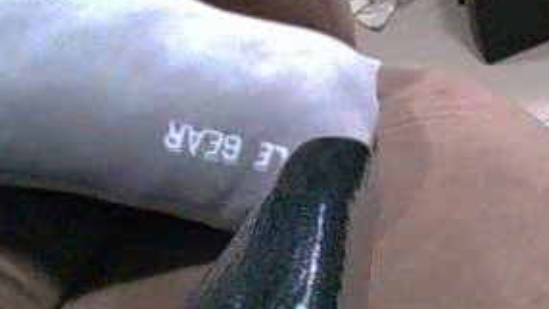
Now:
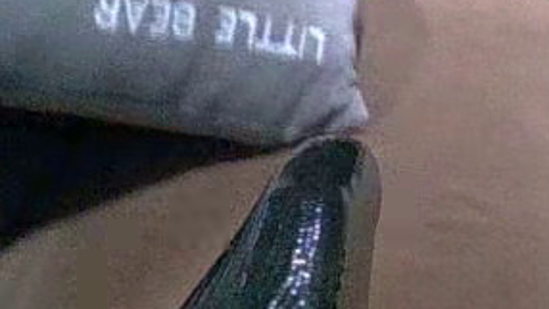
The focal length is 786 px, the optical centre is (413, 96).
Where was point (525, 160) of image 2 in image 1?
[481, 294]
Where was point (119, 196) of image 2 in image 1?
[165, 273]
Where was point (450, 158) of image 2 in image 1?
[423, 284]
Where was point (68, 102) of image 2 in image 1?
[136, 202]
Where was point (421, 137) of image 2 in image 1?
[405, 262]
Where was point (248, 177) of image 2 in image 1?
hidden
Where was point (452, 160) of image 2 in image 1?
[425, 286]
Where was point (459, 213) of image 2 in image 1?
out of view
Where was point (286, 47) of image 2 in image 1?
hidden
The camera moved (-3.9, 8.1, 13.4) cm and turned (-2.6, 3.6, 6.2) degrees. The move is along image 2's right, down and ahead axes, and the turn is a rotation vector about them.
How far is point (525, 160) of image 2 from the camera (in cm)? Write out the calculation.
Match in image 1: (481, 294)
Lens distortion: small
With the camera's turn undone = (481, 294) rotated by (2.6, -3.6, -6.2) degrees = (450, 250)
Disparity in y = 250 - 160 = 90 px
Pixels from centre = 250 - 96 = 154 px
Depth = (focal length * move down - pixels from centre * move ahead) / disparity = (786 * 8.1 - 154 * 13.4) / 90 = (6366.6 - 2063.6) / 90 = 4303 / 90 = 47.8 cm
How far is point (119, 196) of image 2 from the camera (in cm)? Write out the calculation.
Match in image 1: (165, 273)
Lens distortion: small
With the camera's turn undone = (165, 273) rotated by (2.6, -3.6, -6.2) degrees = (132, 268)
Disparity in y = 268 - 196 = 72 px
Pixels from centre = 268 - 96 = 172 px
Depth = (focal length * move down - pixels from centre * move ahead) / disparity = (786 * 8.1 - 172 * 13.4) / 72 = (6366.6 - 2304.8) / 72 = 4061.8 / 72 = 56.4 cm
